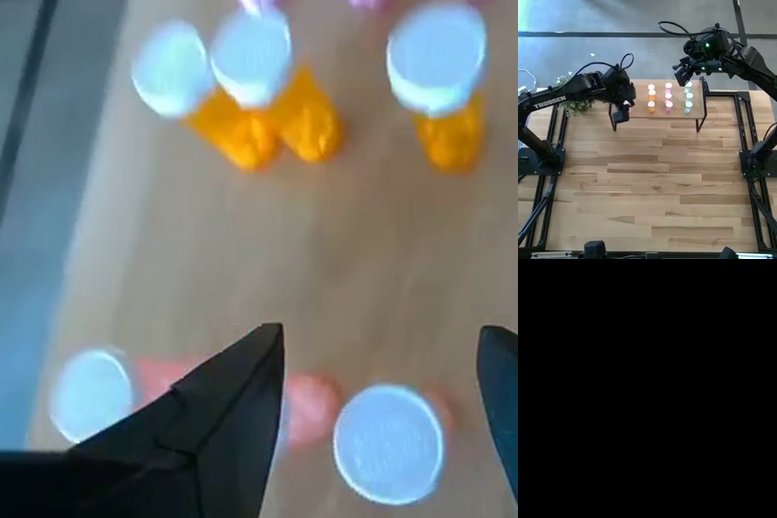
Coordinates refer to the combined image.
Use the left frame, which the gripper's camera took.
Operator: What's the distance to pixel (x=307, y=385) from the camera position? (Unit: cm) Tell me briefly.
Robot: Looks like 19 centimetres.
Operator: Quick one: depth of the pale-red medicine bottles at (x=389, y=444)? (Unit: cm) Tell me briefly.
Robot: 12 centimetres.
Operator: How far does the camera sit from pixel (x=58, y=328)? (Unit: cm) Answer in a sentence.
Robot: I'd say 25 centimetres.
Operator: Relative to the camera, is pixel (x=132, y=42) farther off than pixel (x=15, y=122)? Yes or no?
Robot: No.
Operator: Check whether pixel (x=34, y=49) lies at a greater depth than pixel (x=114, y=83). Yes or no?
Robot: Yes.
